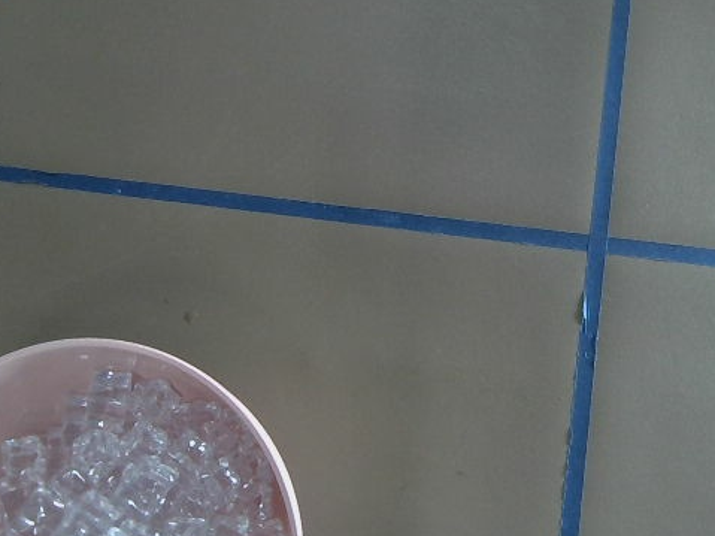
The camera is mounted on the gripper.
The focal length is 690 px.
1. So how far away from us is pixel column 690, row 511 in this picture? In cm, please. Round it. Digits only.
37
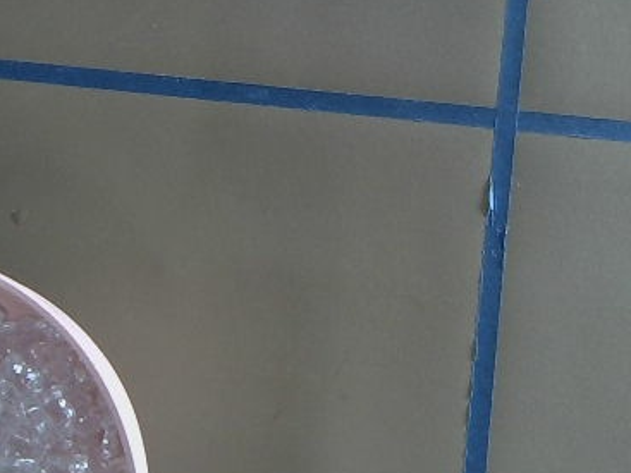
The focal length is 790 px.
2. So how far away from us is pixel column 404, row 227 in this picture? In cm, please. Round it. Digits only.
39
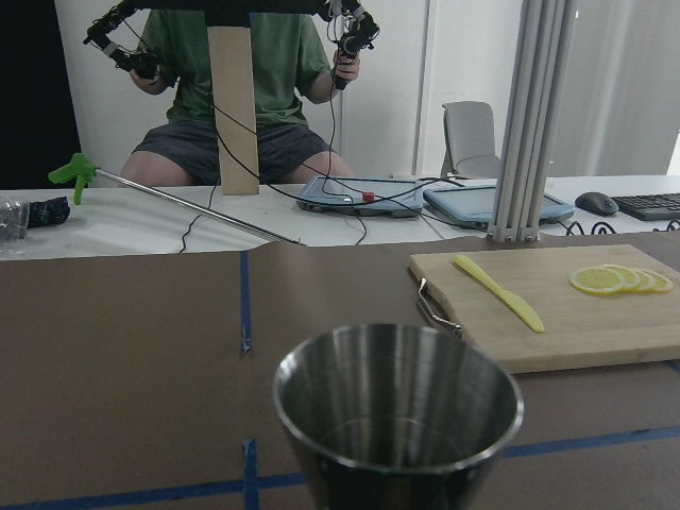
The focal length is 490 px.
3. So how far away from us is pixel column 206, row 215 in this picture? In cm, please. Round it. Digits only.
100
